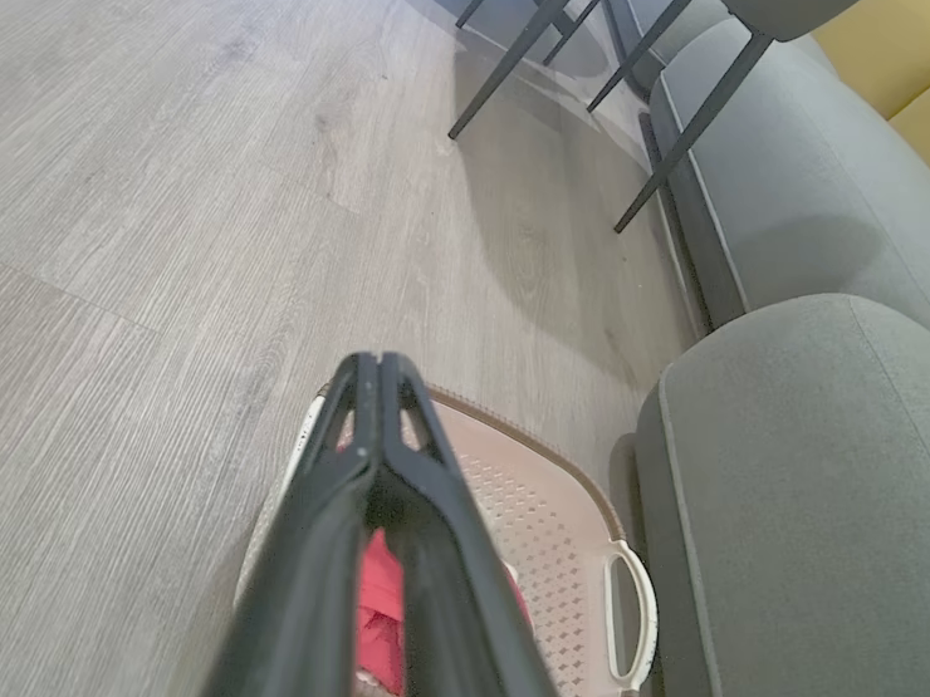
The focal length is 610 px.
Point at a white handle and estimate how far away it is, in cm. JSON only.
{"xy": [616, 553], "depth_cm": 50.3}
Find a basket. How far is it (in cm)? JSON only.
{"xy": [549, 515], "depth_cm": 55.5}
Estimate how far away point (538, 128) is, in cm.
129.6
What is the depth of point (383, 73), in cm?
111.6
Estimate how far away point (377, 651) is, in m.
0.44
